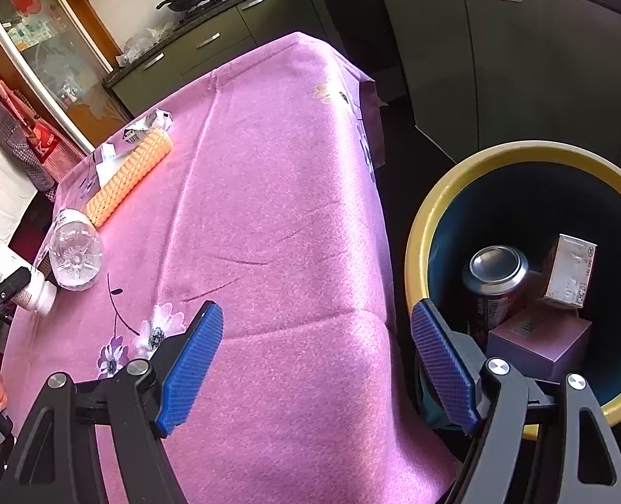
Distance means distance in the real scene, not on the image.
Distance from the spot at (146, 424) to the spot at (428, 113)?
roughly 113.2 centimetres
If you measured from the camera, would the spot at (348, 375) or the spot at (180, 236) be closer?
It's the spot at (348, 375).
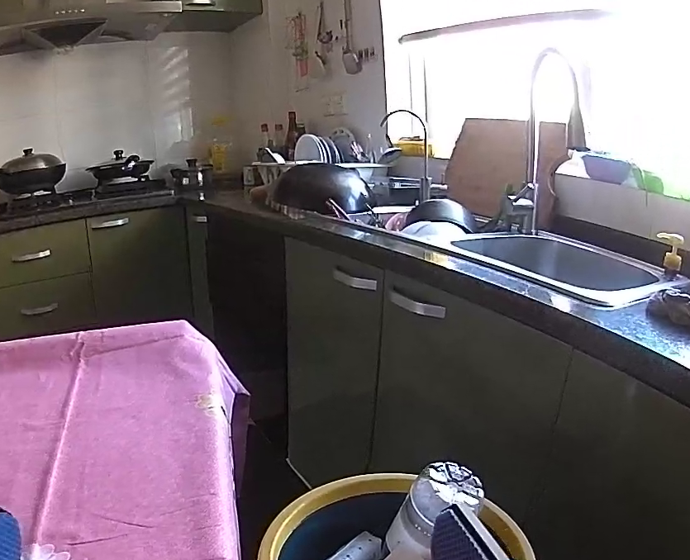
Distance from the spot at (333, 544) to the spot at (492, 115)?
roughly 131.3 centimetres
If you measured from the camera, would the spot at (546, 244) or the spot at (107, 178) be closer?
It's the spot at (546, 244).
